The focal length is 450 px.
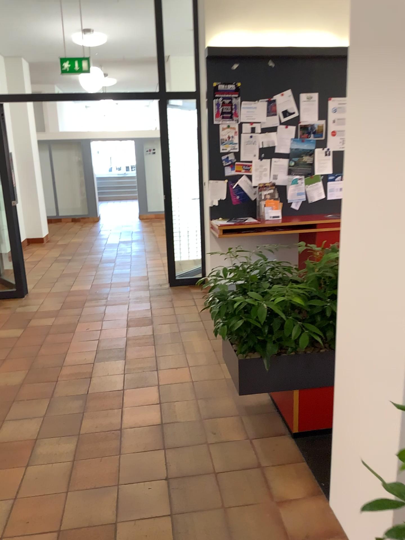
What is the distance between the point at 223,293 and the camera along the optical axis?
2516 millimetres

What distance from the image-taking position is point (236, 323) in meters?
2.39

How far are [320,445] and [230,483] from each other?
22.8 inches

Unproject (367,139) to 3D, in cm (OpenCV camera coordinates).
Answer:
(56, -42, 152)

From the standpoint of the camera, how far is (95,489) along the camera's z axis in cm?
225

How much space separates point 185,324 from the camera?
446 centimetres

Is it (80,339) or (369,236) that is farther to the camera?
(80,339)

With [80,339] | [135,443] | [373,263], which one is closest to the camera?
[373,263]

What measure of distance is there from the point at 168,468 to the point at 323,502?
2.60 ft

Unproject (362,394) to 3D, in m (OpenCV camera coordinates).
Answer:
(0.61, 0.49, 1.69)

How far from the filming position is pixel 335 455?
1925 mm

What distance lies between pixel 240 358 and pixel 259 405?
663mm

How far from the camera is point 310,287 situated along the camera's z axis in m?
2.47

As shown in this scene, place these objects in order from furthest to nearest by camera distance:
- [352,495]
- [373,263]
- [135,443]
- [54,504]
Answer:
[135,443]
[54,504]
[352,495]
[373,263]

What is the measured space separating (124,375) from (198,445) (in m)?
1.05

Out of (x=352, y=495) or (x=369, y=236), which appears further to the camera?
(x=352, y=495)

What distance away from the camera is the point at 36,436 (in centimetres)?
269

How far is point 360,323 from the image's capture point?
5.48 feet

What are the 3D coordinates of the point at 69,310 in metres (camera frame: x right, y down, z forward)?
(-1.44, 0.50, 4.89)

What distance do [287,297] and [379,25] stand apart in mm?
1315

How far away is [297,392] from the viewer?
101 inches

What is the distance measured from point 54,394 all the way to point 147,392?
66 centimetres
